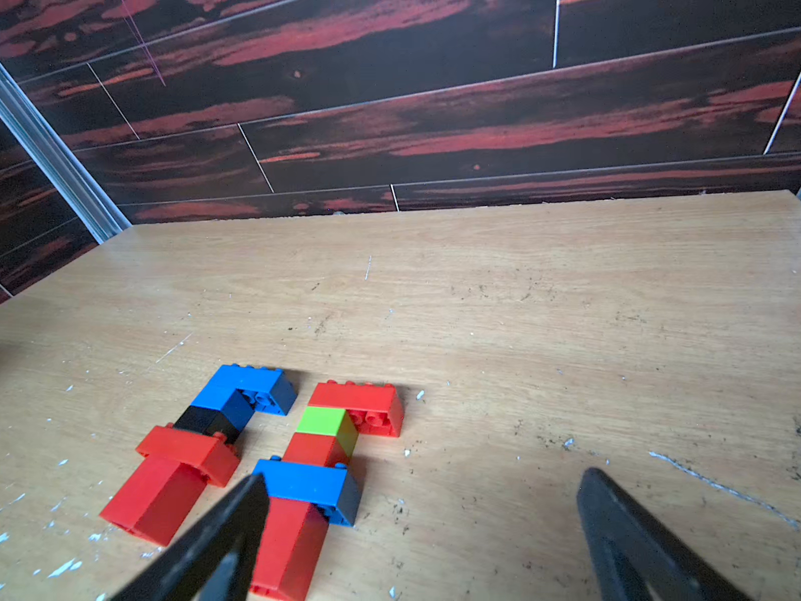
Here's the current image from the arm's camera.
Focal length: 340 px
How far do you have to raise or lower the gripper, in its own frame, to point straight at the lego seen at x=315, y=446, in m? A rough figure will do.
0.09 m down
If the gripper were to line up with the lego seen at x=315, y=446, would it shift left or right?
Left
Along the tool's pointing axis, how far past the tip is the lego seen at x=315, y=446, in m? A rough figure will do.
0.09 m
